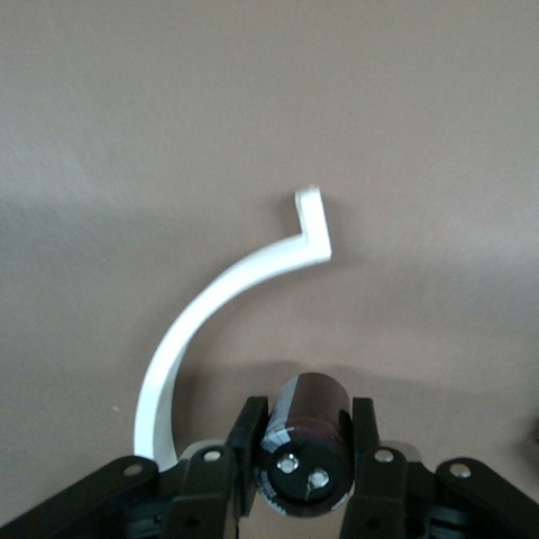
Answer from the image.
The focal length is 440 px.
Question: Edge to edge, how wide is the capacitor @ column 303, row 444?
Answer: 0.028m

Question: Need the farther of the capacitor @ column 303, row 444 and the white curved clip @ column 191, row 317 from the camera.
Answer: the white curved clip

